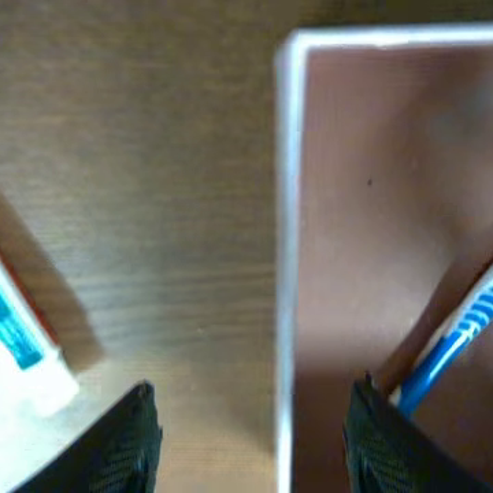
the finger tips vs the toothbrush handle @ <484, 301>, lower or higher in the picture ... lower
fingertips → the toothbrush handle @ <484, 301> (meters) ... 0.131
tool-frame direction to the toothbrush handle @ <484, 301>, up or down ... down
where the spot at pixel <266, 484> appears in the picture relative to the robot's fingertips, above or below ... below
